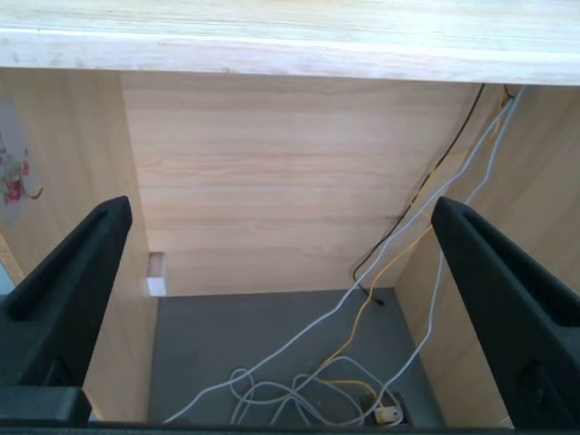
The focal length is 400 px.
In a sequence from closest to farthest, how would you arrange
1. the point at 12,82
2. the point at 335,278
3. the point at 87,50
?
the point at 87,50 < the point at 12,82 < the point at 335,278

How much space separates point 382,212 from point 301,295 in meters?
0.352

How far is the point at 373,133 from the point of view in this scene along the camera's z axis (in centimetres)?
81.1

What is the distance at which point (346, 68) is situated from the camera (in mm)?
222

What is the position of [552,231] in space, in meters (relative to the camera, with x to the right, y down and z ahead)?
(0.447, 0.025, 0.720)

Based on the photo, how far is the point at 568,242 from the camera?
0.694m

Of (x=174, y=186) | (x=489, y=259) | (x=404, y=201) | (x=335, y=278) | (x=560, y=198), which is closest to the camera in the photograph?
(x=489, y=259)

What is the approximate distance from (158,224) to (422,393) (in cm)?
79.3

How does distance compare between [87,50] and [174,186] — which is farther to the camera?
[174,186]

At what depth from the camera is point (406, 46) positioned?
220 mm

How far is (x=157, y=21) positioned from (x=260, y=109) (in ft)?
1.721

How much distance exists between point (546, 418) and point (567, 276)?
29.05 inches

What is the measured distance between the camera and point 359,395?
3.307 ft

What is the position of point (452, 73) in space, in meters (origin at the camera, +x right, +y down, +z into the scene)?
(0.091, -0.082, 0.236)

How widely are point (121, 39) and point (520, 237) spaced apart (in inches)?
31.34

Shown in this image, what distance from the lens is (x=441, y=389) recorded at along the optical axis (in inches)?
40.45

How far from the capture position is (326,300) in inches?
45.79

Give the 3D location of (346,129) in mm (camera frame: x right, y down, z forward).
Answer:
(107, -169, 794)

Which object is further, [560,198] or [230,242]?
[230,242]

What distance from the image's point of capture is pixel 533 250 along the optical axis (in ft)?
2.492

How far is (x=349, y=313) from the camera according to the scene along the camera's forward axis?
3.759 feet

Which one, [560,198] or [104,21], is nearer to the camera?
[104,21]

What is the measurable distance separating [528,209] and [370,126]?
1.060ft
